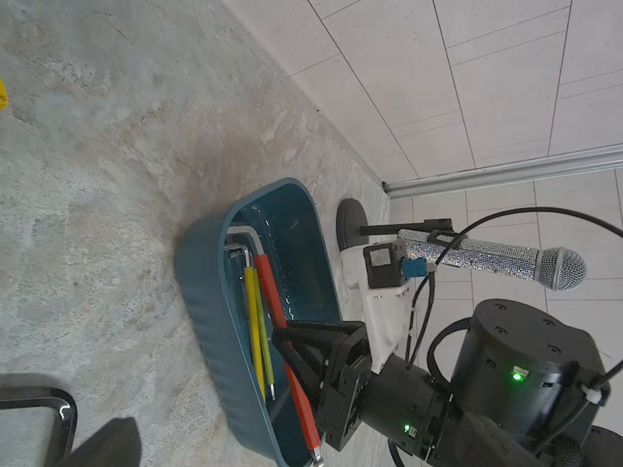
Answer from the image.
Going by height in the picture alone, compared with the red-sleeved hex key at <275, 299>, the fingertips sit lower.
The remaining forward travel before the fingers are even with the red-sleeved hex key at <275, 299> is 0.229 m.
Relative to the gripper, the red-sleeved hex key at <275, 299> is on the left.
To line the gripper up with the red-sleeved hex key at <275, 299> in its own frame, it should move 0.027 m left and 0.132 m down.
